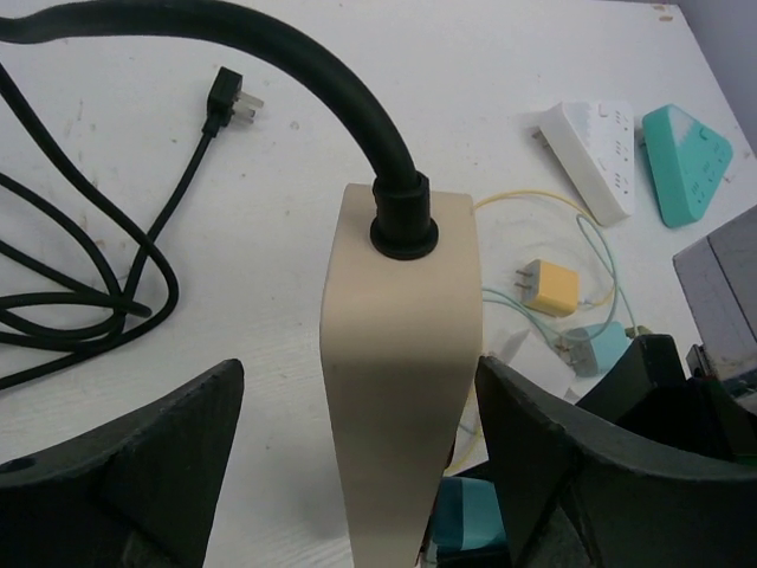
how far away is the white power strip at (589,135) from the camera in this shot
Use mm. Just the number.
456
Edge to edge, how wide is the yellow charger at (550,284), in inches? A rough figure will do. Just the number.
2
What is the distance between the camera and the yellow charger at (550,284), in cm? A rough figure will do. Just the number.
41
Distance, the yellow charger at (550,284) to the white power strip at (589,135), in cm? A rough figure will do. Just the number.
17
